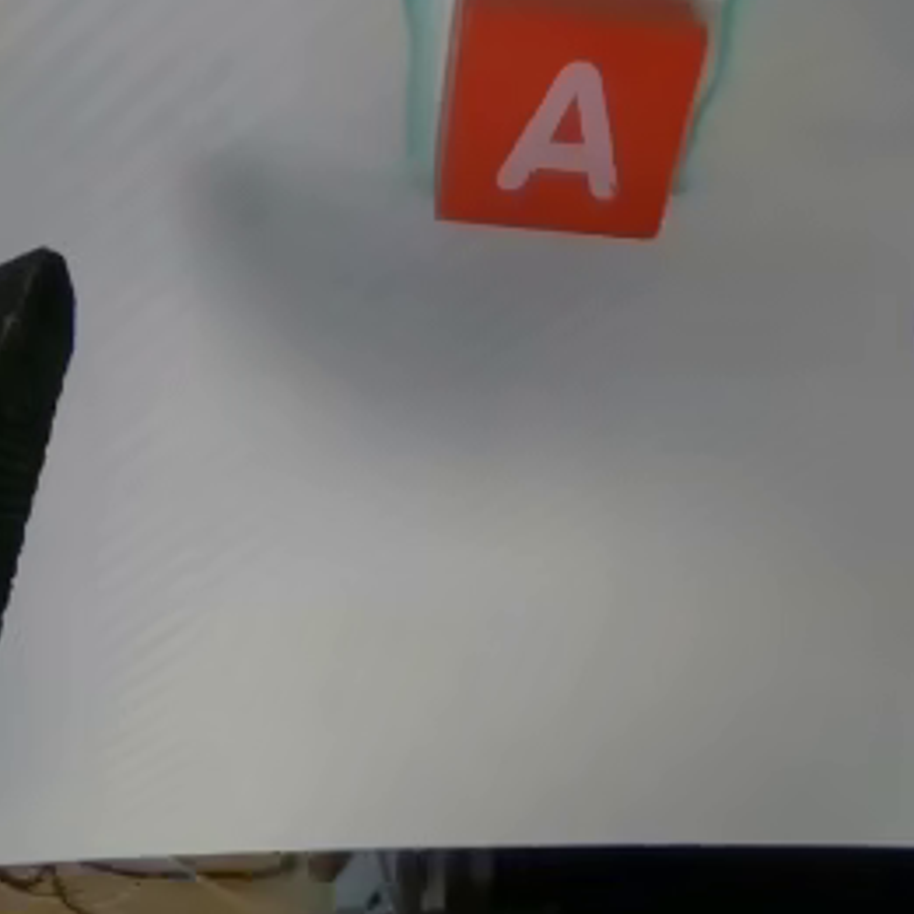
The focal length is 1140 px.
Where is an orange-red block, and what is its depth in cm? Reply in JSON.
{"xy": [579, 54], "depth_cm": 13.4}
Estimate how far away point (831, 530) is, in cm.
20.0
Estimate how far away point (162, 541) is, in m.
0.200
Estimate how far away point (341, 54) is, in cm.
15.0
